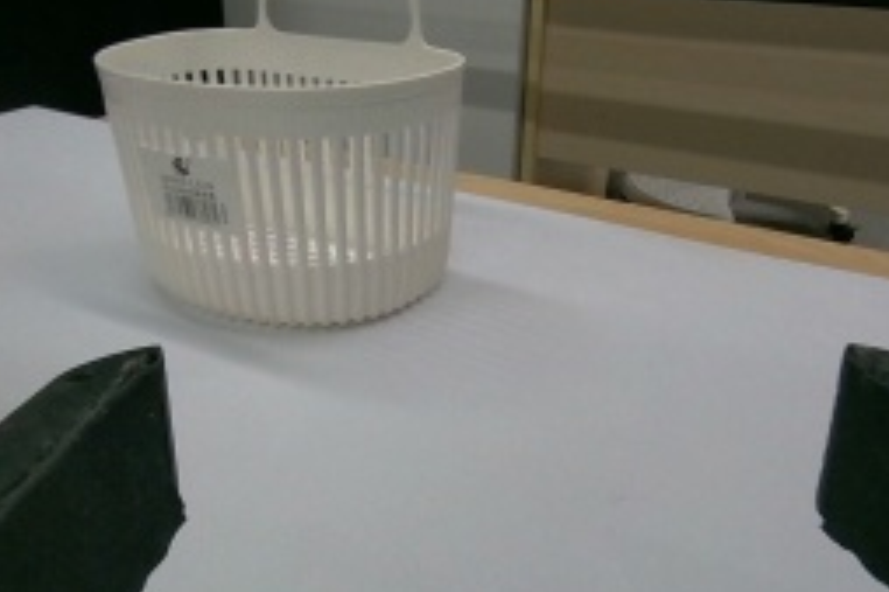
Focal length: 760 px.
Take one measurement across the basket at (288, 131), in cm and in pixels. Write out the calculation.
True size ≈ 14.2 cm
Edge pixels: (125, 169), (461, 85)
Size in the image = √((461 - 125)² + (169 - 85)²) = 346 px
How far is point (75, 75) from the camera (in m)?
1.538
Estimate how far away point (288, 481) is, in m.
0.236
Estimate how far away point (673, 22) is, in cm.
131.2
